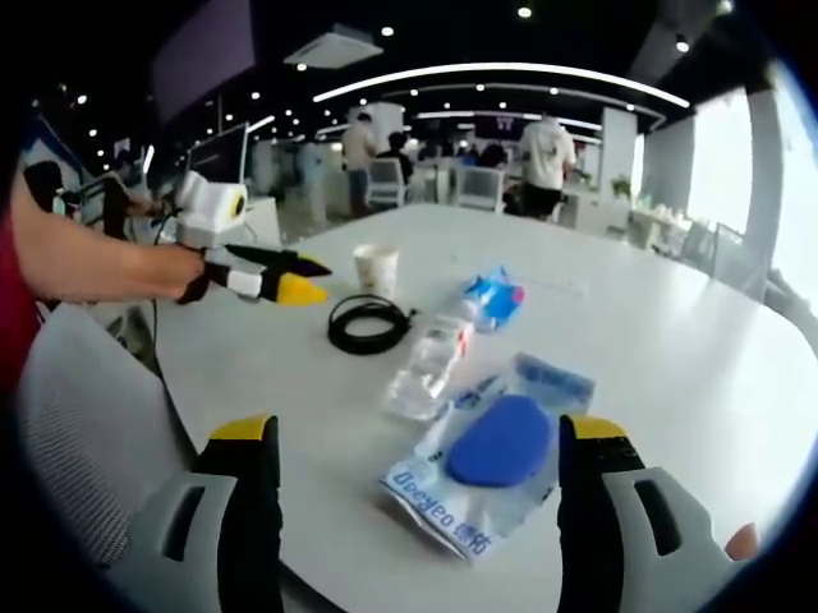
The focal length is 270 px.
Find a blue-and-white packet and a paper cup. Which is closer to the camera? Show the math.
Blue-and-white packet: pixel (473, 520), depth ≈ 14.2 cm
Paper cup: pixel (376, 261), depth ≈ 39.5 cm
Comparison: 14.2 < 39.5
Closer: blue-and-white packet
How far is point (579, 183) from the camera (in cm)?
430.1
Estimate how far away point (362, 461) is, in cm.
20.1
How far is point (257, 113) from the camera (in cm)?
370.1
